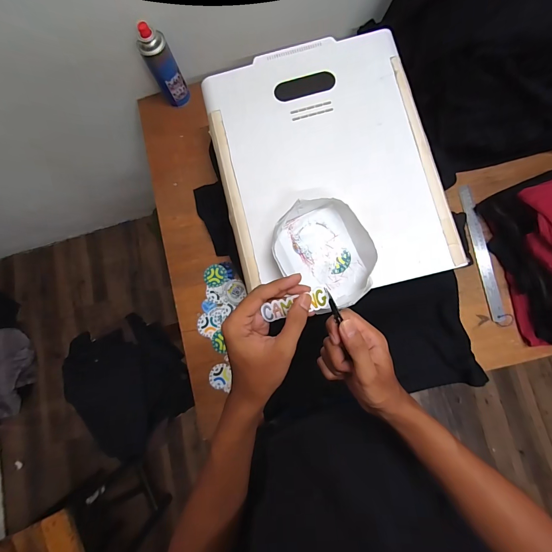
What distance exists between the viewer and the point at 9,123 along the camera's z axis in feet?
3.898

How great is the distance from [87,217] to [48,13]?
842 mm

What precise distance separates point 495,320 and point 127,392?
972mm

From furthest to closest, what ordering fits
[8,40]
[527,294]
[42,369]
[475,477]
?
[42,369]
[8,40]
[527,294]
[475,477]

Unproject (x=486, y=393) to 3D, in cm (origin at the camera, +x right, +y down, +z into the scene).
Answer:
(97.5, 54.3, 138.5)

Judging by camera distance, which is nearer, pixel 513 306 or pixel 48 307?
pixel 513 306

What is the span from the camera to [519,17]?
48.1 centimetres

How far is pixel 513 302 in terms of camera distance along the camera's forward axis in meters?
0.678

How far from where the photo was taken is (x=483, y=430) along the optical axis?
137.1 centimetres

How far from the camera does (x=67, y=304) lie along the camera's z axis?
1613mm

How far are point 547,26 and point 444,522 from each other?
0.725m

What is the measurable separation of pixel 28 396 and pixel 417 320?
1.902 meters

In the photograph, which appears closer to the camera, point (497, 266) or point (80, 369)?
point (497, 266)

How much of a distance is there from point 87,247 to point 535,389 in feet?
7.685

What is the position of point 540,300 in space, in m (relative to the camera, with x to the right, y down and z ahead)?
(0.565, 0.052, 0.640)

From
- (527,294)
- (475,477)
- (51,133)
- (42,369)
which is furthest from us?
(42,369)

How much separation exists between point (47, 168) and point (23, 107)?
264mm

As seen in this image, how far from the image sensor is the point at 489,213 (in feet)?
2.289

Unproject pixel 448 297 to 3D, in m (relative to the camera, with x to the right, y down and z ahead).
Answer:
(0.366, 0.045, 0.635)

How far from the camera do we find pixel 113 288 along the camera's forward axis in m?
1.643

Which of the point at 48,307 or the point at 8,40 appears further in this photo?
the point at 48,307

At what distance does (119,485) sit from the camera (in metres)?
1.426

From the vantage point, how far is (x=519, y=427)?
1.355 m
